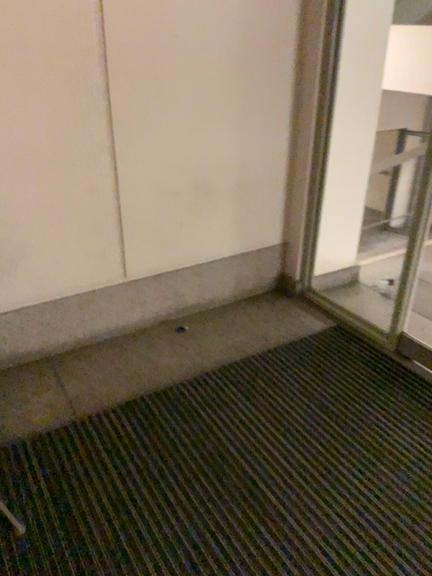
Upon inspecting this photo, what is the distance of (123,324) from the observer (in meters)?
2.43

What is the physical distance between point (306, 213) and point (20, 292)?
1.51 metres

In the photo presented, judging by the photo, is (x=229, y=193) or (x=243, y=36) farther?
(x=229, y=193)

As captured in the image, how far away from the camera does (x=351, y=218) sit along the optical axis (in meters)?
2.85

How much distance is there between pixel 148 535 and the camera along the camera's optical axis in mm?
1473

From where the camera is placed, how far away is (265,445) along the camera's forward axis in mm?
1797

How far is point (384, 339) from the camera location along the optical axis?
2338 mm

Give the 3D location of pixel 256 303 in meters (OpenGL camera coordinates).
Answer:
(0.24, -0.13, -2.74)

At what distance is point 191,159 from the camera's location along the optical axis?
2258 millimetres

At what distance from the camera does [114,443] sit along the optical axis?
1.80m

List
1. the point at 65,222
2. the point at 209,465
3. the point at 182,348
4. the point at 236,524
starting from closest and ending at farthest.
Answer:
the point at 236,524 < the point at 209,465 < the point at 65,222 < the point at 182,348

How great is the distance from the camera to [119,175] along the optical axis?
2098 mm

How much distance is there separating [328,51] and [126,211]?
120 centimetres

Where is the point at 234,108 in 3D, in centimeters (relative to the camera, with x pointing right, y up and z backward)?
(9, 81, -226)

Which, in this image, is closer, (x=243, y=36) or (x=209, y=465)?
(x=209, y=465)

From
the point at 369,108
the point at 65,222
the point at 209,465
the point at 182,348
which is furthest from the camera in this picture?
the point at 369,108

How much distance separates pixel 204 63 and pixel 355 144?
0.98 meters

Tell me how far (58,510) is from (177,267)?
127 cm

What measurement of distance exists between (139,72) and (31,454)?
153 cm

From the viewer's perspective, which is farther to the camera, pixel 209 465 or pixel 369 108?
pixel 369 108

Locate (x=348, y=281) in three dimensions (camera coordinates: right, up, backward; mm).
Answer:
(832, 3, -3004)

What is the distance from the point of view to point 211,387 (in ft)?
6.86

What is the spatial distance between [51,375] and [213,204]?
3.67 feet
